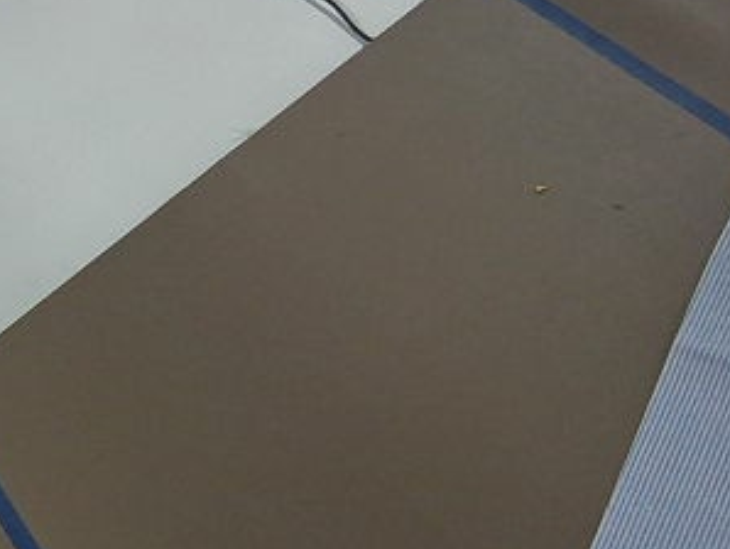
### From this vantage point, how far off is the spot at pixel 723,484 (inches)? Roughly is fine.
Somewhere near 20 in.

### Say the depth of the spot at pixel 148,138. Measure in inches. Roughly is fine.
About 32 in.

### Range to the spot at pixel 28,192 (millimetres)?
Looks like 797 mm.

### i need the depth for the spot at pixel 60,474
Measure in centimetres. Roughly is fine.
Approximately 56 cm.

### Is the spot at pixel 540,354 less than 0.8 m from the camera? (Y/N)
Y

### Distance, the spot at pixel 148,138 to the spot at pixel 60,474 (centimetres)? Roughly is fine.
Best guess: 31 cm.

